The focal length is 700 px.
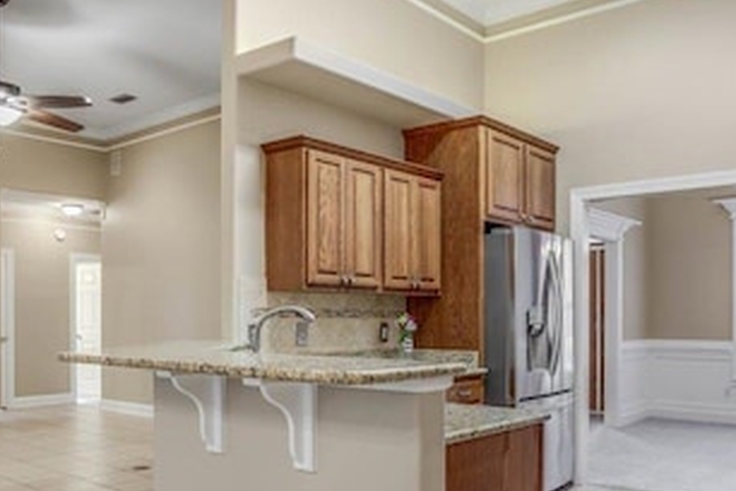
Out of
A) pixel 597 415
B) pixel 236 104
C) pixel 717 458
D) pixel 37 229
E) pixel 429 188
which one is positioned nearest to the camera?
pixel 236 104

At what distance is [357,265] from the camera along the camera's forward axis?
4.26 m

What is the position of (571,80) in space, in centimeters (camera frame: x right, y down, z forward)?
(154, -122, 536)

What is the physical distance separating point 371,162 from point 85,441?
4445mm

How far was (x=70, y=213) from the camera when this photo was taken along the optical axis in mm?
9563

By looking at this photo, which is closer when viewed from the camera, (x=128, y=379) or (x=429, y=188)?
(x=429, y=188)

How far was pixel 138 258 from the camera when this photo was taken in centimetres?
865

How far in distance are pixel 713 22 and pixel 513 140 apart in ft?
4.92

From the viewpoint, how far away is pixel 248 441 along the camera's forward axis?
214 centimetres

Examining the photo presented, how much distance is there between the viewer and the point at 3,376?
8993 millimetres

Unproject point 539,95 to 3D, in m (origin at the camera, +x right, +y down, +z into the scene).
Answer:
(1.36, -1.15, 5.56)

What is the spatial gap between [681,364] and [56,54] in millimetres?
7336

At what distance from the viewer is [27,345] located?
929 centimetres

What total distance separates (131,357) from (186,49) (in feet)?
15.8

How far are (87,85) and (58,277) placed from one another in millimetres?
3310

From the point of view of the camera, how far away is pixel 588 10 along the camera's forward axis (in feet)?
17.5

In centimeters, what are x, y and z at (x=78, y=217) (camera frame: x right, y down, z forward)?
(-391, -33, 996)

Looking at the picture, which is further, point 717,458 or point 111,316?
point 111,316

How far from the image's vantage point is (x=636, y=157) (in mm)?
4973

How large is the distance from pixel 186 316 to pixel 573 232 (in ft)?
14.9

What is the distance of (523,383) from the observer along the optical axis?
4.51 m

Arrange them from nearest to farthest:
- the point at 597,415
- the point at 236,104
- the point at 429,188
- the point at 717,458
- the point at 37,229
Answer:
the point at 236,104 < the point at 429,188 < the point at 717,458 < the point at 597,415 < the point at 37,229
